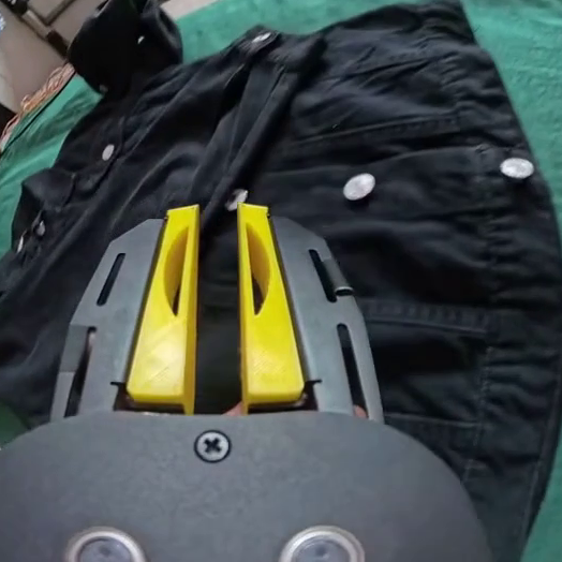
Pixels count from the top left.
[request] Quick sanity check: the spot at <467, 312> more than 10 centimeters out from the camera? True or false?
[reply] true
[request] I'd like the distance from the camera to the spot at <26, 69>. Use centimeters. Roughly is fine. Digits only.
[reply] 164
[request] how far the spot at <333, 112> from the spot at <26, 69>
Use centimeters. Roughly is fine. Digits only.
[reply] 317
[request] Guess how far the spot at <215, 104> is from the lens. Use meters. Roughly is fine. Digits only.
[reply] 0.55
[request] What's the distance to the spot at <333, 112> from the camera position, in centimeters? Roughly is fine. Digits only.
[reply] 43
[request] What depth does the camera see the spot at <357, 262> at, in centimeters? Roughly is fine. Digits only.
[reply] 37
